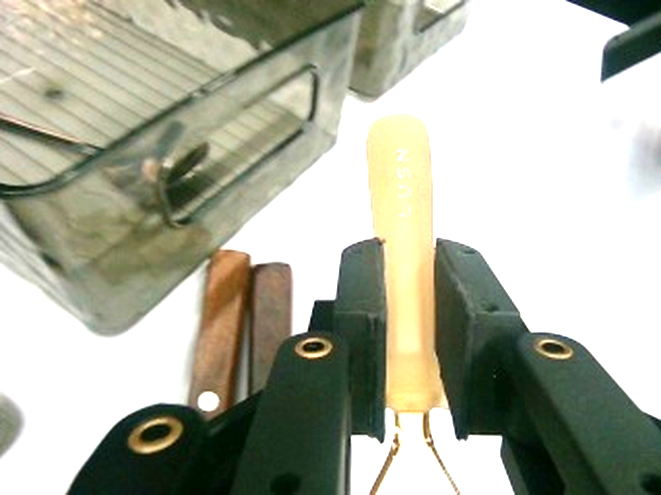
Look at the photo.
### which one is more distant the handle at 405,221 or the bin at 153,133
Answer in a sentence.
The bin sits farther back.

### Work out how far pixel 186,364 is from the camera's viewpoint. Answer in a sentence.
I'd estimate 6.5 in.

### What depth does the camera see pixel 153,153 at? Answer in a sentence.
Its depth is about 5.2 in.

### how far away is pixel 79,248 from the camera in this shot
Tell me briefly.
Roughly 5.1 in from the viewpoint.

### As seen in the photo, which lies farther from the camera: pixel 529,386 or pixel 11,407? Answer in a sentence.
The farther one is pixel 11,407.

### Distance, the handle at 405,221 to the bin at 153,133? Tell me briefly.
Around 3.0 in, point to point.

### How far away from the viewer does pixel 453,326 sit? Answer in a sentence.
It's 2.9 in away.

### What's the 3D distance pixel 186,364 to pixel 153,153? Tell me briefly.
roughly 3.0 in

